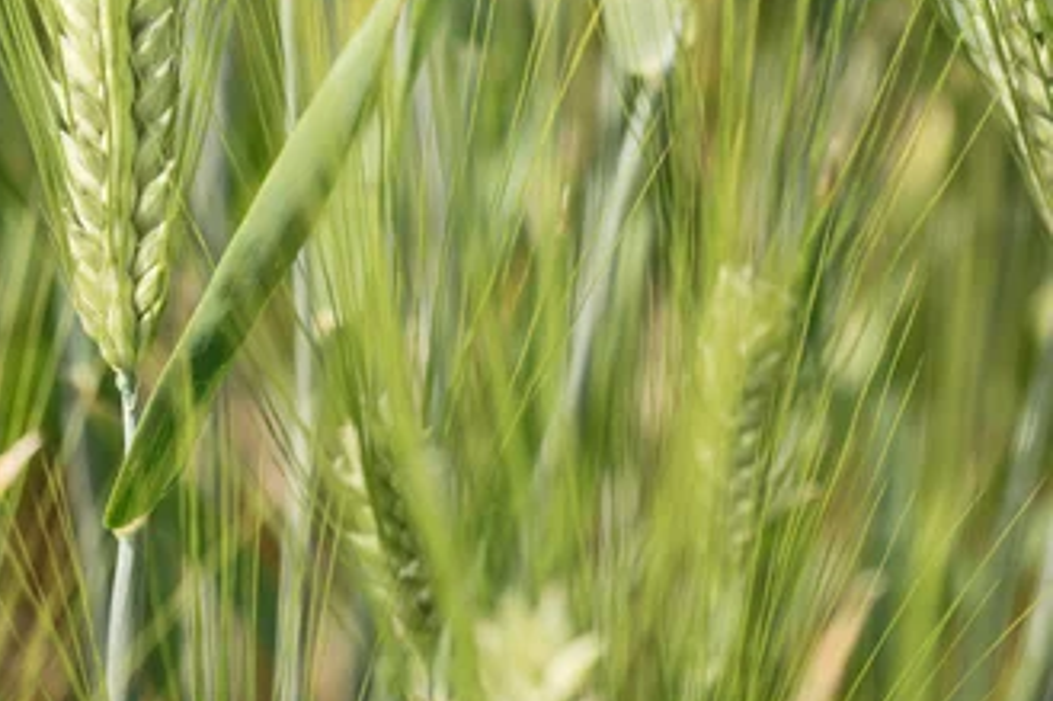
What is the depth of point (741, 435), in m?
0.526
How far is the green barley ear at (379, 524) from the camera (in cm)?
53.5
